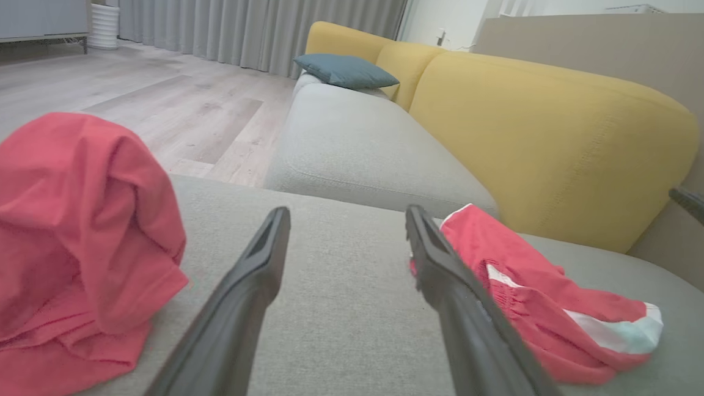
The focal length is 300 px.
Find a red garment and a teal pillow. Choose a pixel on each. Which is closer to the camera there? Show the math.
Red garment: at (65, 198), depth ≈ 16.0 cm
Teal pillow: at (344, 71), depth ≈ 161.7 cm
Comparison: 16.0 < 161.7
Answer: red garment
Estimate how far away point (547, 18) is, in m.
1.172
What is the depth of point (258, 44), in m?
3.296
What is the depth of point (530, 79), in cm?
80.2
